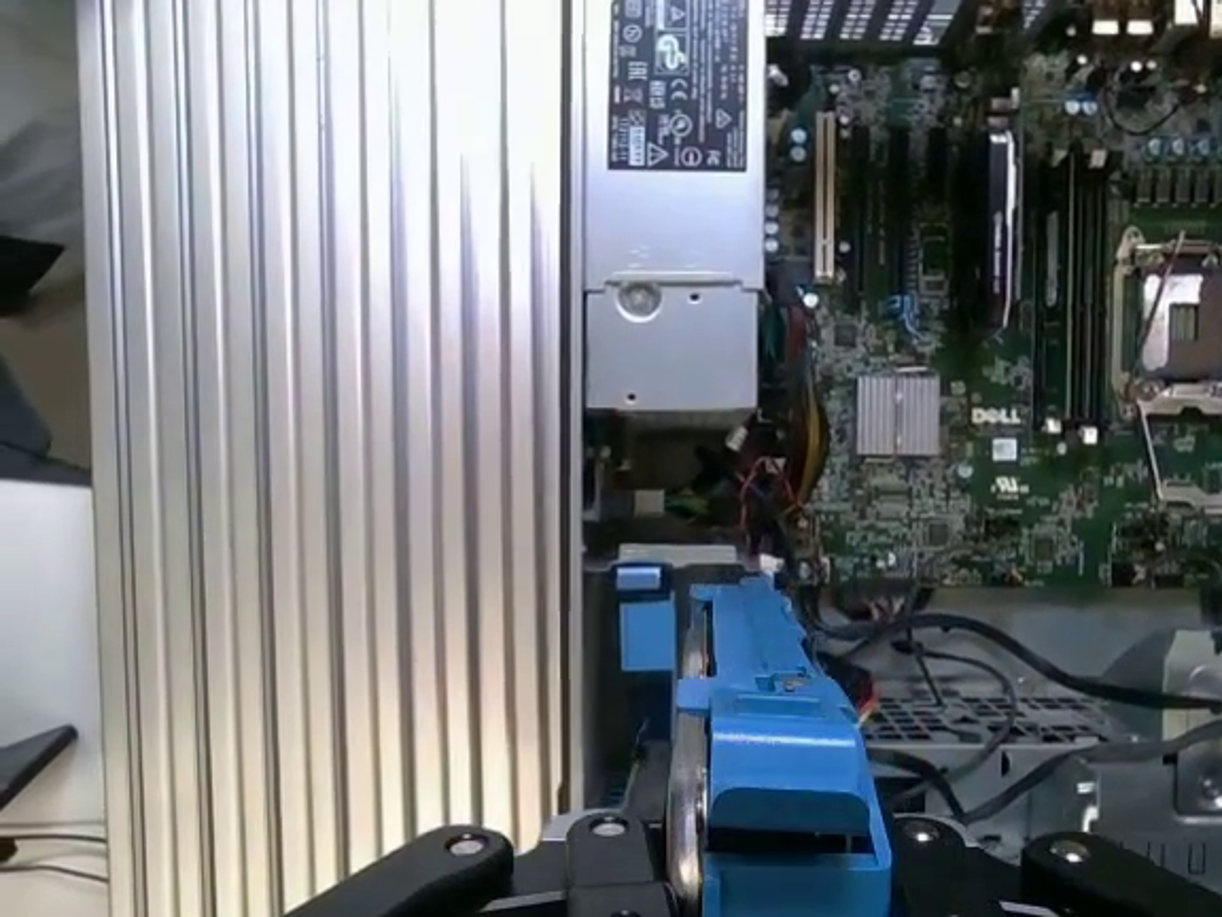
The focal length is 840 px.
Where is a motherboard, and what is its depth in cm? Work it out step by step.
Position in the image: (1068, 274)
Edge pixels: (1059, 49), (1059, 582)
Size in the image = 582 − 49 = 533 px
Real size ≈ 28.8 cm
Distance = focal length × real size / size in the image = 840 × 28.8 / 533 = 45.4 cm
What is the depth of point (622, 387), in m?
0.31
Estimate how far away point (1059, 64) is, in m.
0.45
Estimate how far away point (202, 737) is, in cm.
49.6
